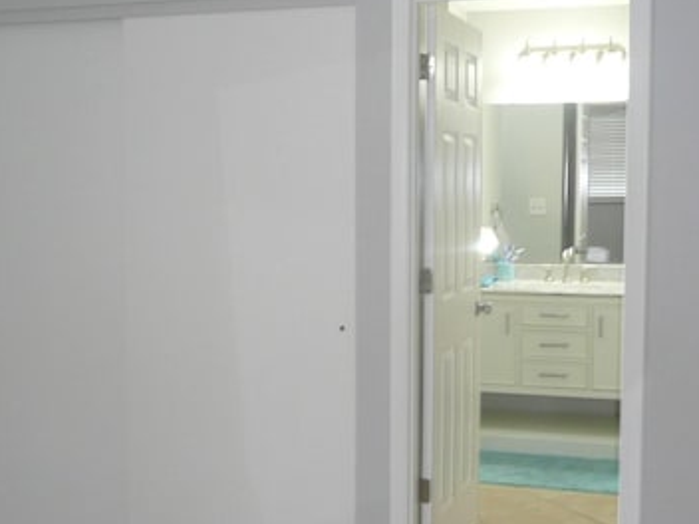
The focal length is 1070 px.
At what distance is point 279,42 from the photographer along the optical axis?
366 cm

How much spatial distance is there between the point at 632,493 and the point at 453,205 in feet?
3.87

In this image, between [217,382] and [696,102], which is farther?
[217,382]

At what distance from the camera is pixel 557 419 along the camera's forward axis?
5.85 meters

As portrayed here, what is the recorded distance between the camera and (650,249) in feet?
10.7

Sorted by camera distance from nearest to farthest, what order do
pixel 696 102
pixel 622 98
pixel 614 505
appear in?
1. pixel 696 102
2. pixel 614 505
3. pixel 622 98

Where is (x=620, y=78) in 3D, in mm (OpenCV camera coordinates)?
(1434, -971, 5632)

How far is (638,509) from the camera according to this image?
10.9ft

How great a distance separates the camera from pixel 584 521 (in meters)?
4.41

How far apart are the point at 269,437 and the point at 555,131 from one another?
280 cm

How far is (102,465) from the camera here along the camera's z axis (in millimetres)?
4038

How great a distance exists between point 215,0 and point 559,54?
8.34 feet

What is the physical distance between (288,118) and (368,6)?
46 centimetres

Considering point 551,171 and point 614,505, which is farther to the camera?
point 551,171

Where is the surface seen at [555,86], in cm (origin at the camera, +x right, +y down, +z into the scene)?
(111, -95, 574)

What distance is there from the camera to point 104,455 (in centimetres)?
403

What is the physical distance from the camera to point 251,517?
3.79m

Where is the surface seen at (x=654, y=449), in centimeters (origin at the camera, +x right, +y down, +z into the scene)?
(94, 58, 330)

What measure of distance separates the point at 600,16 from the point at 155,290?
2.99 m

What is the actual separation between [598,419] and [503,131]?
1.65m

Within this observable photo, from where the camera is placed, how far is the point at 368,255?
140 inches

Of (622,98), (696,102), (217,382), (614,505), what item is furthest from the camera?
(622,98)

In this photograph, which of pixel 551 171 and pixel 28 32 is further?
pixel 551 171
